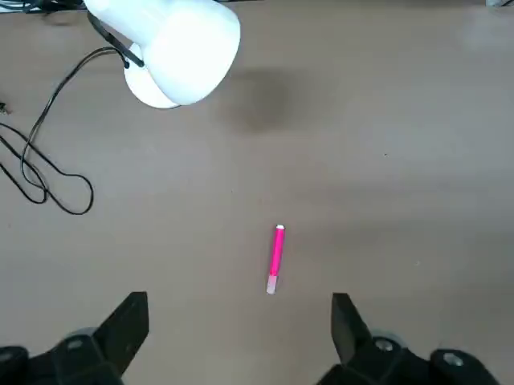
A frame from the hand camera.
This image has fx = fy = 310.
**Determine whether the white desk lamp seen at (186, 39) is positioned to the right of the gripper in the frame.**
No.

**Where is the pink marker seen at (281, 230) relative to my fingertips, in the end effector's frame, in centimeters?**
Measured from the fingertips in the end effector's frame, the pink marker seen at (281, 230) lies 4.4 cm right, 6.7 cm down and 42.6 cm forward.

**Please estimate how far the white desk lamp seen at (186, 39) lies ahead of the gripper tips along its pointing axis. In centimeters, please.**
The gripper's remaining advance to be level with the white desk lamp seen at (186, 39) is 15.5 cm.

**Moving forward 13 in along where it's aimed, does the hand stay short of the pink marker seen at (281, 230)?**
Yes.

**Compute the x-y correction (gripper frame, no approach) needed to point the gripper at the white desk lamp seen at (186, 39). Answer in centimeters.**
Aligning the claw with the white desk lamp seen at (186, 39) in the end effector's frame takes 6.1 cm left and 17.9 cm up.

